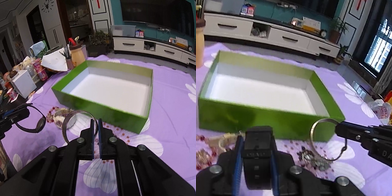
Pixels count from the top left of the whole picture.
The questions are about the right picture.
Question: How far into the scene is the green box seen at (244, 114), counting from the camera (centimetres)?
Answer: around 23.5 centimetres

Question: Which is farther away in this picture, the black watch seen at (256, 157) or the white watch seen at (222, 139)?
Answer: the white watch

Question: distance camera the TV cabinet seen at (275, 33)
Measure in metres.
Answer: around 1.883 metres

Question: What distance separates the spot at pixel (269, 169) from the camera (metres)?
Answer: around 0.100 metres

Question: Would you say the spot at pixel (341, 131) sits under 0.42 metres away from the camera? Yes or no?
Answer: yes

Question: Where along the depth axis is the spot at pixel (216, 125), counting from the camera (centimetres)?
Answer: around 23.6 centimetres

